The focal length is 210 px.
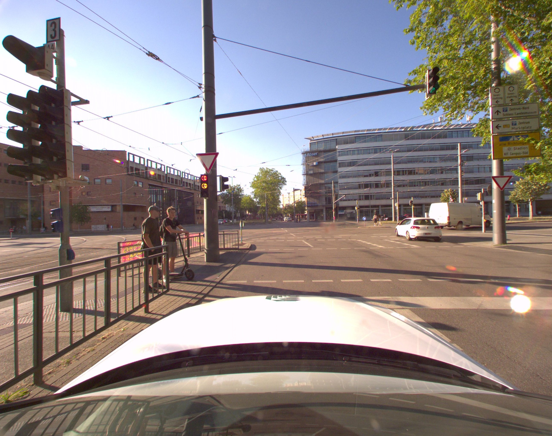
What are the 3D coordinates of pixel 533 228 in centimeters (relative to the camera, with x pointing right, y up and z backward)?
(2130, -100, -1733)

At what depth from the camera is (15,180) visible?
51.3m

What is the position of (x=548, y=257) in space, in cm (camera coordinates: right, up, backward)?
(950, -141, -730)

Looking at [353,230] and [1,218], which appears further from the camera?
[1,218]

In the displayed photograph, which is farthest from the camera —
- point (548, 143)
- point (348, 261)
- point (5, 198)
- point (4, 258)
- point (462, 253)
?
point (5, 198)

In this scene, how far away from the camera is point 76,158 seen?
328cm

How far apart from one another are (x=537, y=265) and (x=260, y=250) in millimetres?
9495

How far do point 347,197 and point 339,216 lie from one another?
6.13 metres

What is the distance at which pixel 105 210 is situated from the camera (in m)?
52.6

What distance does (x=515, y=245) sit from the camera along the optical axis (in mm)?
9604

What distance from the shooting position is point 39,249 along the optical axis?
45.4ft

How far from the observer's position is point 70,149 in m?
3.19

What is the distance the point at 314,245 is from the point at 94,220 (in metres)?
63.4

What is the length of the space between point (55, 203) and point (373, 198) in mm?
85879

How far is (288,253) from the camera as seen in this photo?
893cm

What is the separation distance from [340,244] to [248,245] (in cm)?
518

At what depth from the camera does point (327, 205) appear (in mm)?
62547

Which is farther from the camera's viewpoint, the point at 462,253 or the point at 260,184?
the point at 260,184

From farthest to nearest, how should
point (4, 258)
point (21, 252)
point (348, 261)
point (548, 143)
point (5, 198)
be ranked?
point (5, 198)
point (21, 252)
point (4, 258)
point (548, 143)
point (348, 261)

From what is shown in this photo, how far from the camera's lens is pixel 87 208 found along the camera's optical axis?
52.0 meters

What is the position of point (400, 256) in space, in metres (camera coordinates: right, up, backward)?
(4.58, -1.50, -7.86)

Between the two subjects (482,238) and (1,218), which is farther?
(1,218)

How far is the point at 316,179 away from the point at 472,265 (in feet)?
193
